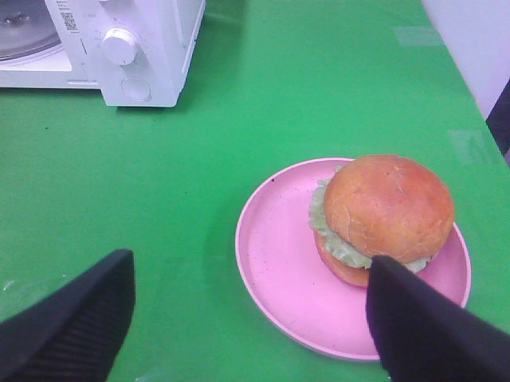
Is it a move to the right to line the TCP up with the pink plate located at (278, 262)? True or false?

true

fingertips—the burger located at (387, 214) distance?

Around 0.208 metres, I'd say.

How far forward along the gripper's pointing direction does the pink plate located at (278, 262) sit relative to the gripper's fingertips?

Approximately 0.225 metres.

